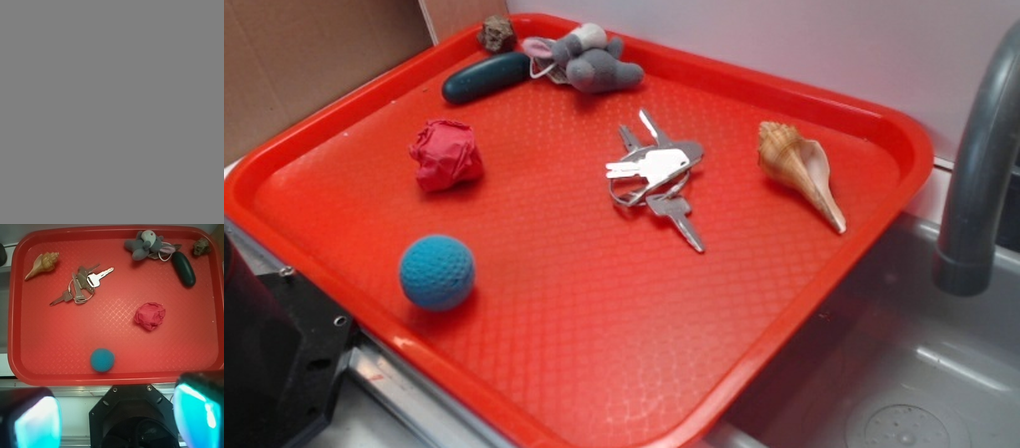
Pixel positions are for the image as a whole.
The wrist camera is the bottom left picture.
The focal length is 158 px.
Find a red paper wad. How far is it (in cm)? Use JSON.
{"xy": [150, 315], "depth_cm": 25.5}
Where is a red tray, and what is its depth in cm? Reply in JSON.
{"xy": [117, 334], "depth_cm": 29.2}
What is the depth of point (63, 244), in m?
0.30
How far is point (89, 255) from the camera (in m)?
0.30
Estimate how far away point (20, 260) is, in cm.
28.9
